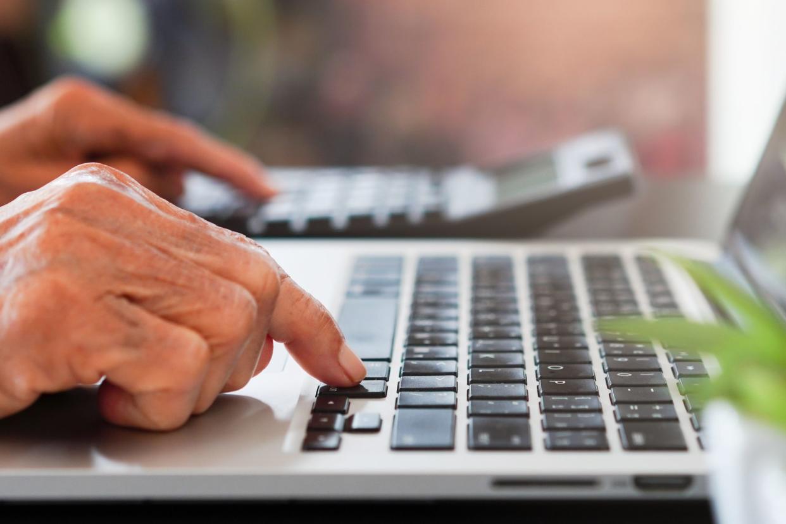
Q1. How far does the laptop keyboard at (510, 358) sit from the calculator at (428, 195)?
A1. about 5.7 inches

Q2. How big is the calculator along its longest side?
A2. about 6.6 inches

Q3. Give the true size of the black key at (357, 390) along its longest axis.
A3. about 0.7 inches

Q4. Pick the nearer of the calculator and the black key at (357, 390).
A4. the black key

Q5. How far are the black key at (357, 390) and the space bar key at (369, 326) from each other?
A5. about 1.6 inches

